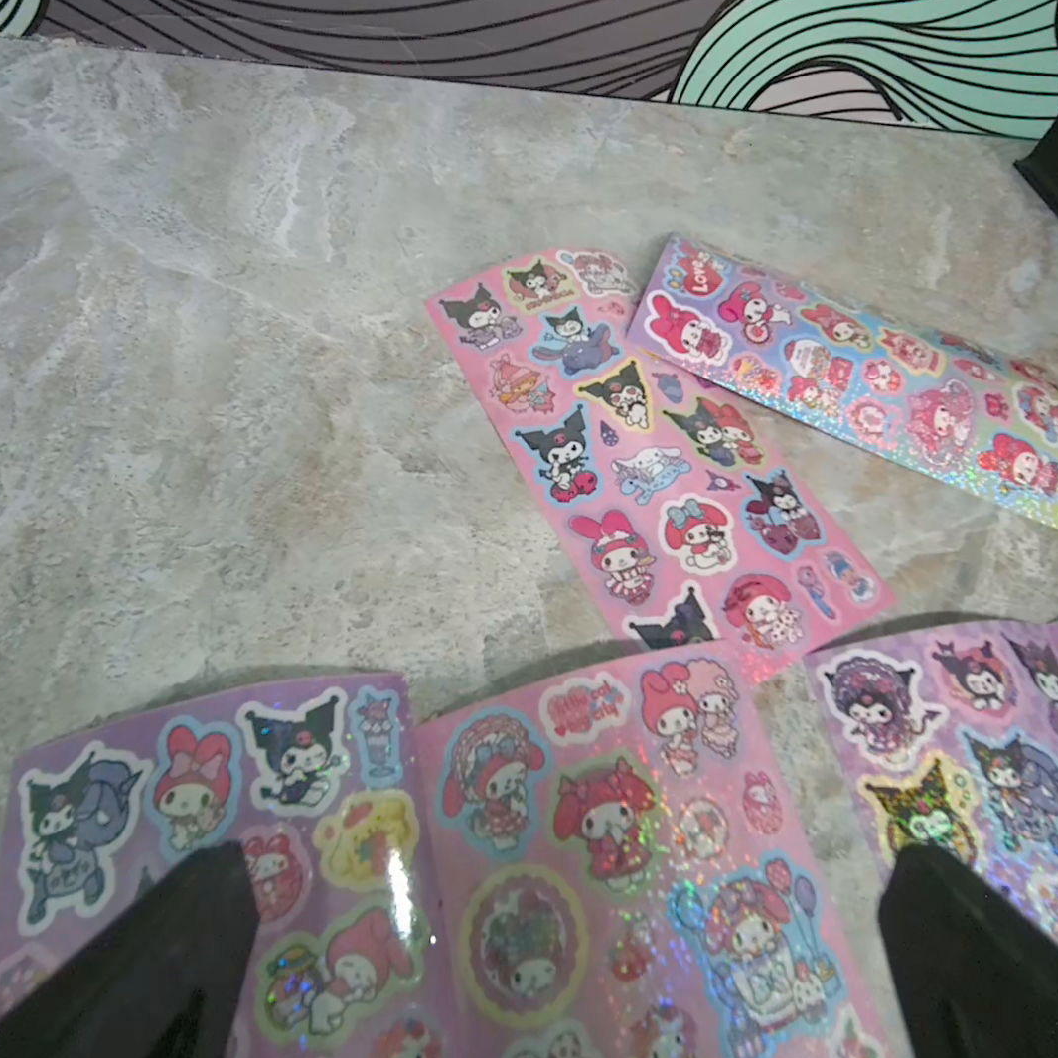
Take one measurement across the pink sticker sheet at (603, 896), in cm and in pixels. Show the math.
Actual size ~ 9.1 cm
Edges: (439, 931), (811, 854)
Size in pixels = sqrt((811 - 439)**2 + (931 - 854)**2) = 380 px
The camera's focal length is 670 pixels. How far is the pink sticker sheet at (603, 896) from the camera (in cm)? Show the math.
Distance = focal length * actual size / size in pixels = 670 * 9.1 / 380 = 16.0 cm
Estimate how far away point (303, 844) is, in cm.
14.5
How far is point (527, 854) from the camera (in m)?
0.153
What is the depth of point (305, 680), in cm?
16.3
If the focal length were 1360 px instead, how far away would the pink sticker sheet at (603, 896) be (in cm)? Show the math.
Distance = focal length * actual size / size in pixels = 1360 * 9.1 / 380 = 32.6 cm
